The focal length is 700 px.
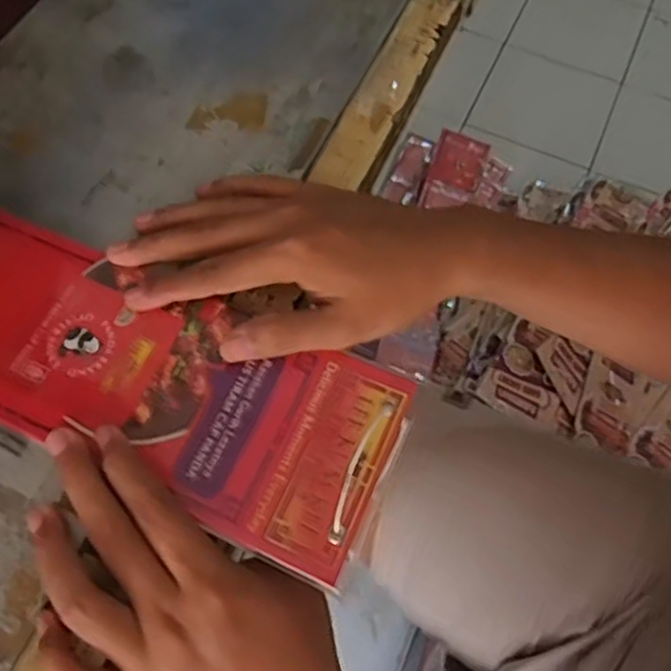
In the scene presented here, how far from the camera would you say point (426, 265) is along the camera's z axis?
37.0cm

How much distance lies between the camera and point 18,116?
0.438 metres

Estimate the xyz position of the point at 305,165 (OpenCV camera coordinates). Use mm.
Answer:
(-19, -108, 434)

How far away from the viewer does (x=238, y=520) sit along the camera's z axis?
335 millimetres

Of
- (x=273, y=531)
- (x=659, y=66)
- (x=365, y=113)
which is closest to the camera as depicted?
(x=273, y=531)

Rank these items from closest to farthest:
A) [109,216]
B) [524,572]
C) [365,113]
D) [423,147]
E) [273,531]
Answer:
[273,531], [109,216], [365,113], [524,572], [423,147]

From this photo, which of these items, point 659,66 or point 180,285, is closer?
point 180,285

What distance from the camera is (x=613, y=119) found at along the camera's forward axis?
74.62 inches

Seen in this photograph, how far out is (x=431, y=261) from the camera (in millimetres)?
371

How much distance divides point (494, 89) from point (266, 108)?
1.584 m

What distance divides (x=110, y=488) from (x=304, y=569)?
0.096 meters

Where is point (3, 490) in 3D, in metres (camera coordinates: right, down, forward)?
(-0.160, 0.074, 0.342)

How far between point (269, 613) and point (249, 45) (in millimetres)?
358

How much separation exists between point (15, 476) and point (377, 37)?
0.364 metres

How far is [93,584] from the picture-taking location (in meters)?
0.312

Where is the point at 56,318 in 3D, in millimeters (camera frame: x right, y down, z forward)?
(-151, -10, 377)

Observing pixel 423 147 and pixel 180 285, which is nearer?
pixel 180 285

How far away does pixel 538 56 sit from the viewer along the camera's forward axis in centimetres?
176.0

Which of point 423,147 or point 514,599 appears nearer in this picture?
point 514,599

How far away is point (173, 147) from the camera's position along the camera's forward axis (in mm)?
431

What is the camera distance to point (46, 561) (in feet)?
1.023

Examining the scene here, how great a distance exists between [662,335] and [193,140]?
0.313 meters

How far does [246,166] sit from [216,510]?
0.683 ft
